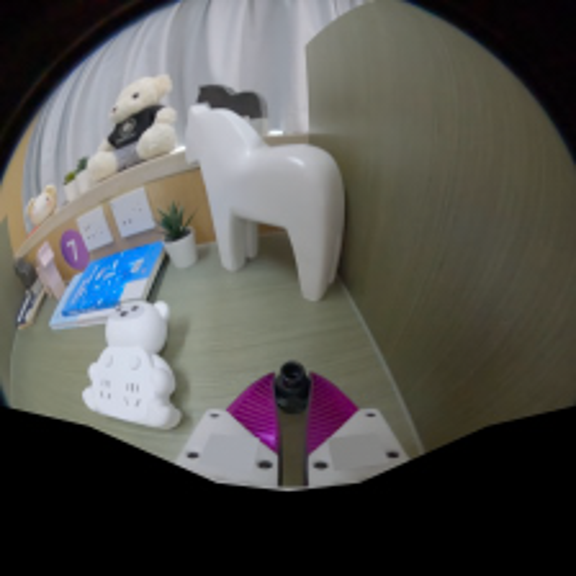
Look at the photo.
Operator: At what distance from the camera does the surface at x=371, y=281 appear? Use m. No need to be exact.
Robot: approx. 0.23 m
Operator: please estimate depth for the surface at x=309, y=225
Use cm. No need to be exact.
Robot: approx. 22 cm
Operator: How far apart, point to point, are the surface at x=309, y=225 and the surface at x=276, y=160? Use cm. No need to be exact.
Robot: approx. 8 cm
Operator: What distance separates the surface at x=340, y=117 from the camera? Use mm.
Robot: approx. 199 mm
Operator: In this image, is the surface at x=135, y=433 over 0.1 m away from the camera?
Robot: yep
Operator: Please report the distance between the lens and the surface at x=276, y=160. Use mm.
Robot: approx. 201 mm
